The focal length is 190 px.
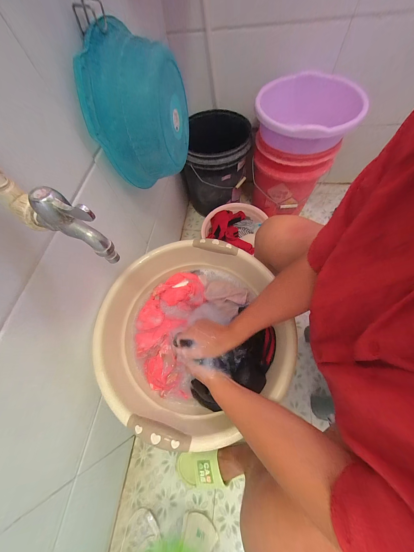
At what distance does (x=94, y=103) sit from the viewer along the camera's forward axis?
34.5cm

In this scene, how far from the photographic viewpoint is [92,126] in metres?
0.35

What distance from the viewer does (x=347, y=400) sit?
22.0 cm

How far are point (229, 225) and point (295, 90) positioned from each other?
55.5 cm

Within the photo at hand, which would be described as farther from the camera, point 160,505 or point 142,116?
point 160,505

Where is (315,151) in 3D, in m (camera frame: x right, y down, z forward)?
(0.381, -0.434, 0.677)

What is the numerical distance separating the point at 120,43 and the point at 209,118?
0.66 m

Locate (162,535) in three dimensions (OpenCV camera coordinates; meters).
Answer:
(-0.134, 0.784, 0.584)

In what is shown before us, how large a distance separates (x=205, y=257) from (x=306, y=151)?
1.809ft

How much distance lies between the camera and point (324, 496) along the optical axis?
0.20m

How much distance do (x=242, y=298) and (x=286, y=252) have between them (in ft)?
0.56

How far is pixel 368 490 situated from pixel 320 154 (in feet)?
2.74

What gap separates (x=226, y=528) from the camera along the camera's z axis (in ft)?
1.94

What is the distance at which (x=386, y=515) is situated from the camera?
137mm

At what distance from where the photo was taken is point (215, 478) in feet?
1.92

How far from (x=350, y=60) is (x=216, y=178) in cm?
60.6

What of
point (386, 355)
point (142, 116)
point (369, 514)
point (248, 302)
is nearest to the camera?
point (369, 514)

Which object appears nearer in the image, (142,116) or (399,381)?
(399,381)

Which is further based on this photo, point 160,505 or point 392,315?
point 160,505

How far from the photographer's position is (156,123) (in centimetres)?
38.4

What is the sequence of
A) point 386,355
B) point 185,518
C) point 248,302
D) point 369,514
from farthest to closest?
point 185,518
point 248,302
point 386,355
point 369,514

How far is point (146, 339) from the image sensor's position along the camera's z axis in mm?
499

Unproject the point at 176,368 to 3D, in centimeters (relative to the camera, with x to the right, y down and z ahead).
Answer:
(-7.5, 22.5, 47.2)
